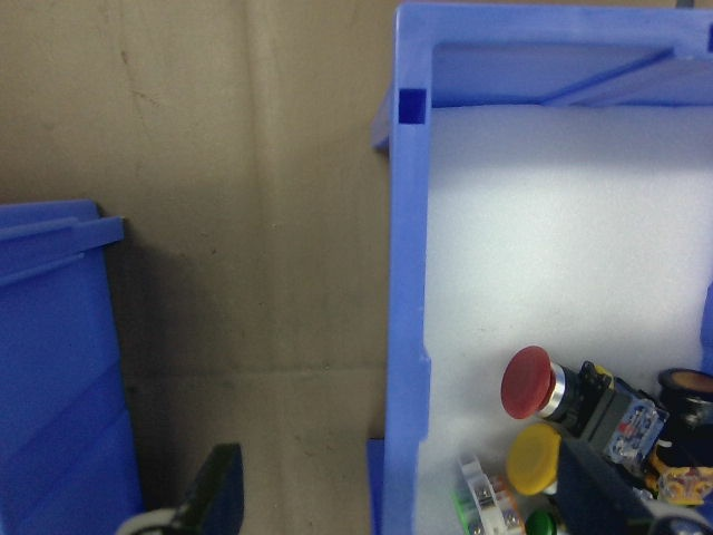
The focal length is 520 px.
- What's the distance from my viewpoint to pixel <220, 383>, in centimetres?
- 31.2 cm
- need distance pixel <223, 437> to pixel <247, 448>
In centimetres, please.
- 1.7 cm
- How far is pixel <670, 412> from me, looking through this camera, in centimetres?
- 27.3 cm
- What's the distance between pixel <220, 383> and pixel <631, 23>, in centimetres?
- 27.1 cm
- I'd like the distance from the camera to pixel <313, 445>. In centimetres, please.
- 32.0 cm
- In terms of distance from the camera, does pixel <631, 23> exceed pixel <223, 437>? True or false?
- false
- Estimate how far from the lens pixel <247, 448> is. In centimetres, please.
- 32.0 cm
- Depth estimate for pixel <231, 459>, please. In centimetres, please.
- 13.3 cm
